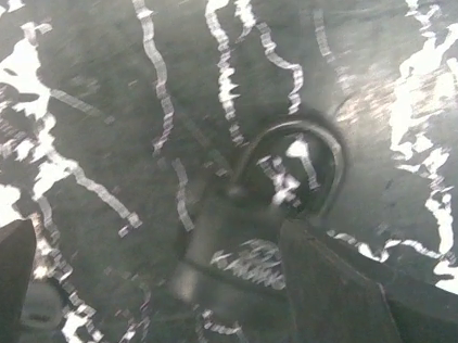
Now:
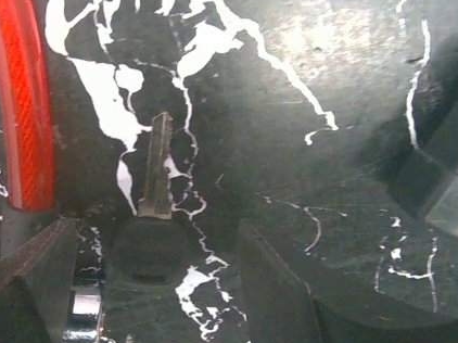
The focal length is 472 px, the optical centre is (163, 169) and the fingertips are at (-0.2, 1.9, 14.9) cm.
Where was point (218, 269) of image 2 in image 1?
[89, 314]
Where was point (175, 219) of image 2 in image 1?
[50, 282]
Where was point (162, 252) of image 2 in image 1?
[45, 301]
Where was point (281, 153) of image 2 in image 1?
[109, 240]
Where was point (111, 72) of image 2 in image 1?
[2, 189]
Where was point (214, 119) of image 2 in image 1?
[64, 218]
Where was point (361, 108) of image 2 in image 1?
[150, 212]
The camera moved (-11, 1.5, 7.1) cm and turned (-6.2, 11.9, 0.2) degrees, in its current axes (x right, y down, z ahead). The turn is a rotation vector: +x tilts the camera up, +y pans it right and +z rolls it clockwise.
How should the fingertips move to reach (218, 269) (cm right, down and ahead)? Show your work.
Match in image 1: (89, 314)
Lens distortion: small
Without the rotation = (89, 314) rotated by (6.2, -11.9, -0.2) degrees = (-12, 266)
Shift in x = -12 - 218 = -230 px
Pixels from centre = -12 - 163 = -175 px
Depth = (focal length * move right - pixels from centre * move ahead) / shift = (472 * (-11) - (-175) * 7.1) / (-230) = (-5192 - (-1242.5)) / (-230) = -3949.5 / (-230) = 17.2 cm
Right of the camera = (x - centre x) * depth / focal length = (218 - 163) * 17.2 / 472 = 2.0 cm
Down from the camera = (y - centre y) * depth / focal length = (269 - 169) * 17.2 / 472 = 3.6 cm
Offset = (right, down, depth) - fingertips = (2.0, 3.6, 17.2) - (-0.2, 1.9, 14.9) = (2.2, 1.7, 2.3) cm
Would closing now pinch that exact spot? no
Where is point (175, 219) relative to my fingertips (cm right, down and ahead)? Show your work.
Match in image 1: (50, 282)
Lens distortion: small
Without the rotation = (50, 282) rotated by (6.2, -11.9, -0.2) degrees = (-57, 236)
Shift in x = -57 - 175 = -232 px
Pixels from centre = -57 - 163 = -220 px
Depth = (focal length * move right - pixels from centre * move ahead) / shift = (472 * (-11) - (-220) * 7.1) / (-232) = (-5192 - (-1562)) / (-232) = -3630 / (-232) = 15.6 cm
Right of the camera = (x - centre x) * depth / focal length = (175 - 163) * 15.6 / 472 = 0.4 cm
Down from the camera = (y - centre y) * depth / focal length = (219 - 169) * 15.6 / 472 = 1.7 cm
Offset = (right, down, depth) - fingertips = (0.4, 1.7, 15.6) - (-0.2, 1.9, 14.9) = (0.6, -0.2, 0.7) cm
Would closing now pinch that exact spot? maybe
